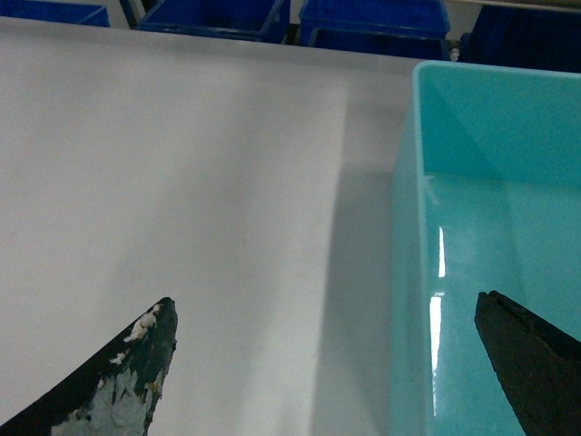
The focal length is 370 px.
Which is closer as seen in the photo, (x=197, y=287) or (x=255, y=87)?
(x=197, y=287)

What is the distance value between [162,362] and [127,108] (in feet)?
1.168

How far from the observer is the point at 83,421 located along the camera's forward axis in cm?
6.2

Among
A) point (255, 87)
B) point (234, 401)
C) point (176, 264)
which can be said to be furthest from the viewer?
point (255, 87)

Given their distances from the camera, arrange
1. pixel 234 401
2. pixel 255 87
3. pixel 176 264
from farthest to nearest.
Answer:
pixel 255 87
pixel 176 264
pixel 234 401

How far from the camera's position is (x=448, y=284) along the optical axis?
0.876 feet

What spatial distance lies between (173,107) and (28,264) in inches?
7.77

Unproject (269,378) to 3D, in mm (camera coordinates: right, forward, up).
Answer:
(-18, 230, -97)

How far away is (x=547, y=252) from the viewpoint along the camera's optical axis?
11.12 inches

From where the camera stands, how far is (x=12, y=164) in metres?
0.328

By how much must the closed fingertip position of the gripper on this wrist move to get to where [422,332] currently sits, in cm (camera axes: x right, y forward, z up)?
(4.3, 5.1, -2.2)

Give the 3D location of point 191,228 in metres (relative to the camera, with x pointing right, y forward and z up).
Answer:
(-0.086, 0.292, -0.002)

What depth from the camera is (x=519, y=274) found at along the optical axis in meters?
0.272

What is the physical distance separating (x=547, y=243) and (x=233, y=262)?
24.6 centimetres

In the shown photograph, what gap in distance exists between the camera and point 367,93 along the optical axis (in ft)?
1.265

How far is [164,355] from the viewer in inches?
3.55

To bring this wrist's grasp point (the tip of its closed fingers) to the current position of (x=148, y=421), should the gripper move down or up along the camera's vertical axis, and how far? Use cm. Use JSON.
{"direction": "down", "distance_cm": 2.3}

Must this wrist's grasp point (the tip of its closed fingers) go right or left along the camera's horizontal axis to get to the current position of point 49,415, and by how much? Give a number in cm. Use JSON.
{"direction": "left", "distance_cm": 5.0}

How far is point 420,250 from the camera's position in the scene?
0.167 m

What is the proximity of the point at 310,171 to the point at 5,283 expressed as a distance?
249 millimetres

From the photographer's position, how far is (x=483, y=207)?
304mm

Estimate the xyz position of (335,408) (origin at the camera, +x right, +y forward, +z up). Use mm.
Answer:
(23, 222, -112)

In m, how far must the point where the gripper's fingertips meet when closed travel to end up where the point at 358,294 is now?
0.166

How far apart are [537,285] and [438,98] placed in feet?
0.510

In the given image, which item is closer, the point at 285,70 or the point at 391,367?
the point at 391,367

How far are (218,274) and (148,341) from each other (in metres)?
0.191

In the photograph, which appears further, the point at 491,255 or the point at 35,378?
the point at 491,255
